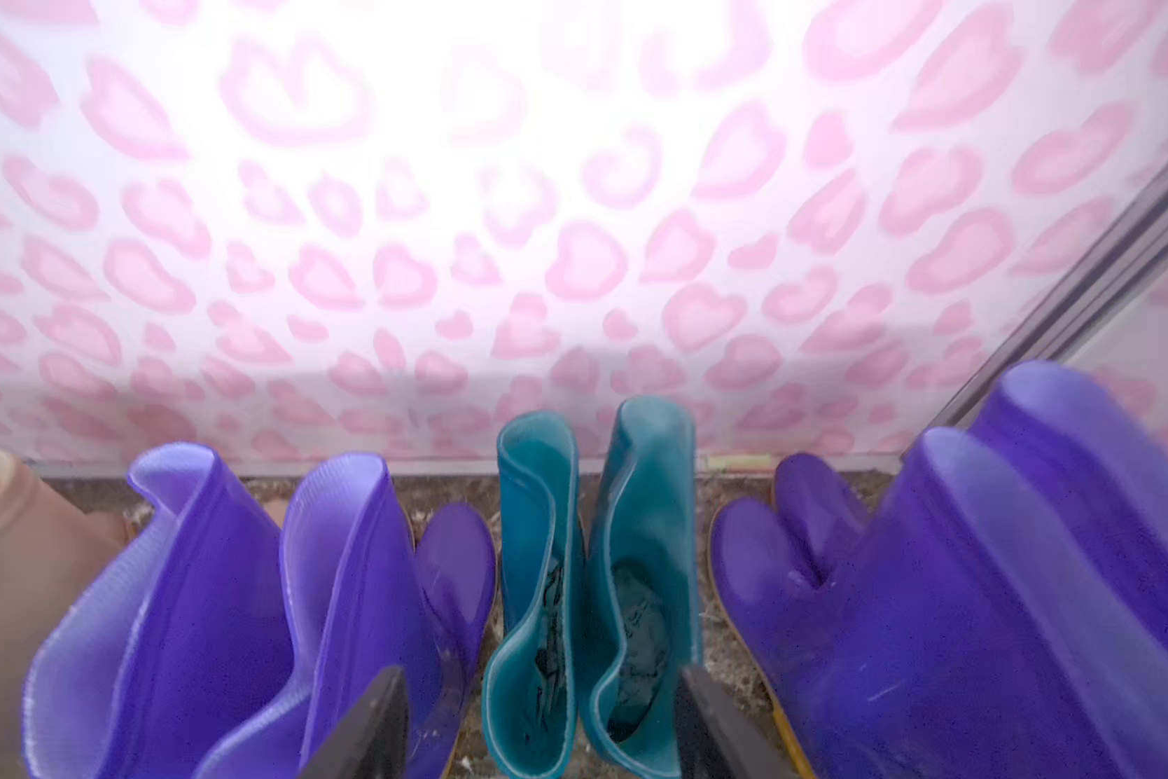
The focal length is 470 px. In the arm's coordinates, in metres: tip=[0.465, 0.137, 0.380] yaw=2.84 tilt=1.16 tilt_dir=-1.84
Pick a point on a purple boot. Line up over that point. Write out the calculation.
Purple boot: at (969, 678)
Where the gripper would land: (556, 759)
Offset right in the picture ≈ 0.197 m
Offset up in the picture ≈ 0.036 m
Picture right, in the arm's axes = (cos(yaw), sin(yaw)) = (cos(2.84), sin(2.84)) = (-0.955, 0.297)
Picture up, in the arm's axes = (-sin(yaw), cos(yaw)) = (-0.297, -0.955)
Move = offset right × picture right + offset up × picture up = 0.197 × (-0.955, 0.297) + 0.036 × (-0.297, -0.955) = (-0.199, 0.024) m
New position = tip + move = (0.465, 0.137) + (-0.199, 0.024) = (0.266, 0.161) m
Length of the move = √((-0.199)² + 0.024²) = 0.200 m
Lined up before moving (within 0.02 m)? 0.200 ≥ 0.02, so no
